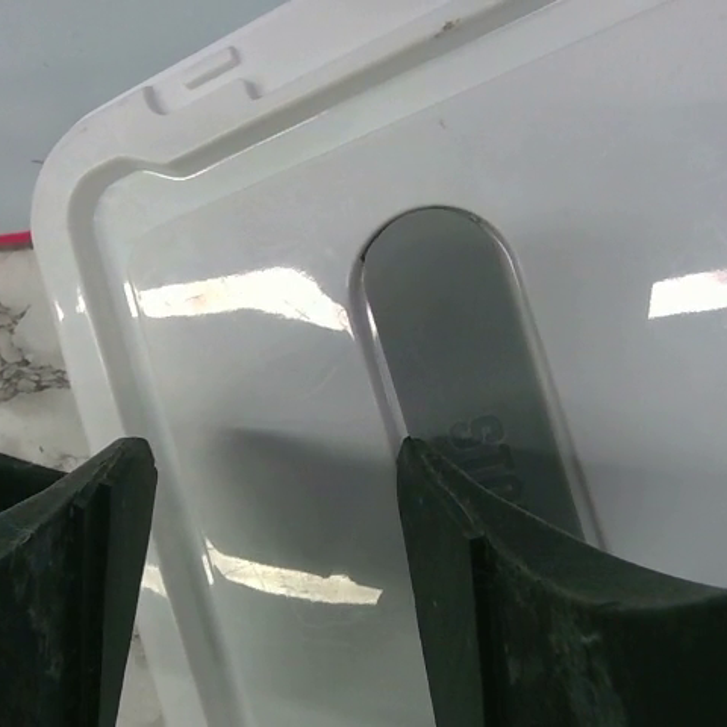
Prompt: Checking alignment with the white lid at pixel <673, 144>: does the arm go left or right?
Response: Right.

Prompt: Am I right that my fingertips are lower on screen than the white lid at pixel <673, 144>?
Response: Yes.

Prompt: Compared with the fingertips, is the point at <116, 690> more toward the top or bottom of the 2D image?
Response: The point at <116, 690> is closer to the bottom edge than the fingertips.

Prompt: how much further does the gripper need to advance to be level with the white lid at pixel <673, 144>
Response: About 3.6 cm, forward only.

